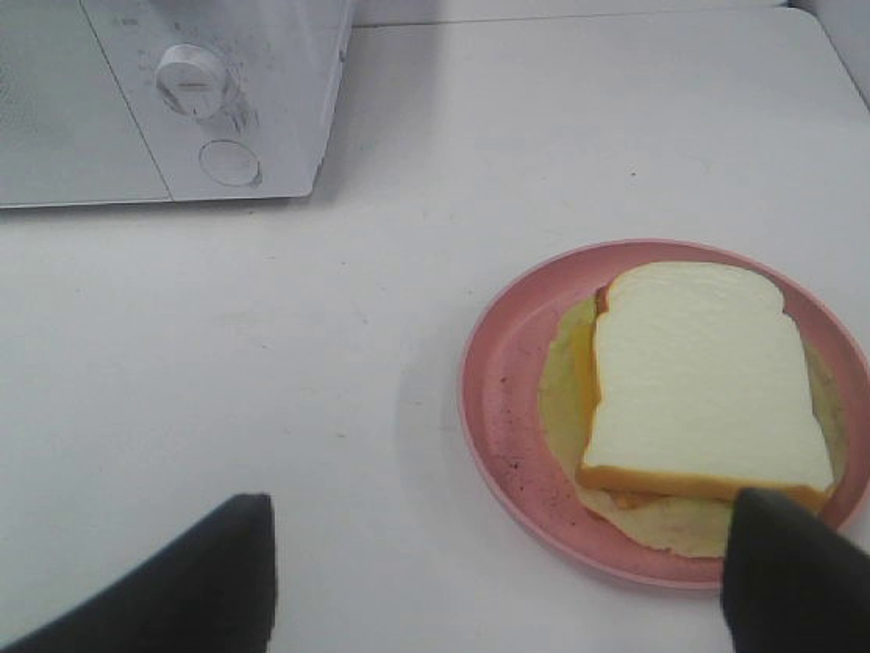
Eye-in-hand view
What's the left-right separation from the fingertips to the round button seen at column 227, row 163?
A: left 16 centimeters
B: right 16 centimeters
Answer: A: left 16 centimeters
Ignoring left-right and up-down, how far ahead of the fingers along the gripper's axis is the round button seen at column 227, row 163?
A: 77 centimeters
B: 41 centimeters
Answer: B: 41 centimeters
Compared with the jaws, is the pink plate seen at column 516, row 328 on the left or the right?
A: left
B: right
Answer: B: right
